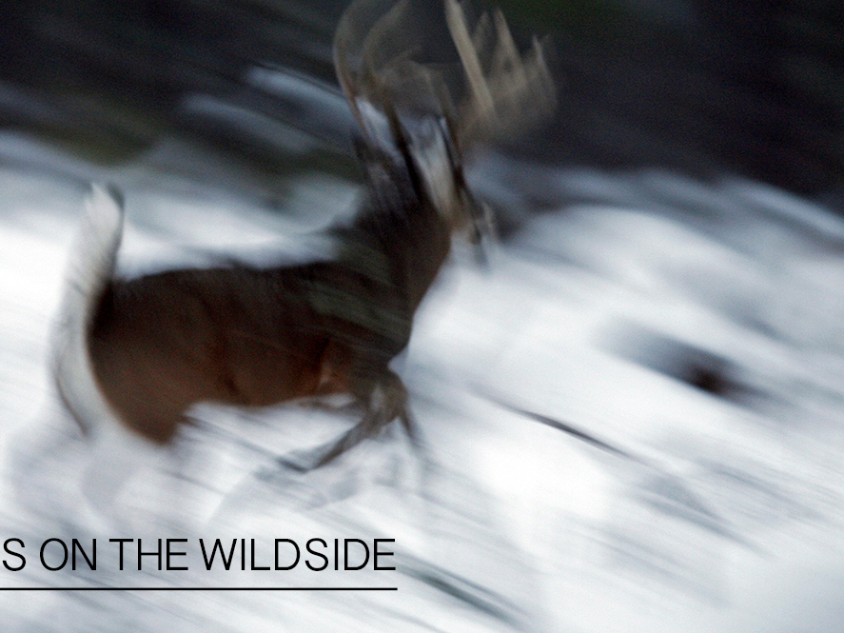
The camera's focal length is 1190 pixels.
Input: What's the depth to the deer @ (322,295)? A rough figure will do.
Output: About 367 cm.
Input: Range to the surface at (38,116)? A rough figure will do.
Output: It's about 395 cm away.
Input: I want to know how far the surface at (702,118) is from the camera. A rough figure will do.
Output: Maybe 382 cm.
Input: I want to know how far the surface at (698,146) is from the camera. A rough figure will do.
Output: Approximately 382 cm.
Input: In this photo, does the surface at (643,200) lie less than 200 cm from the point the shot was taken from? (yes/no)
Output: No
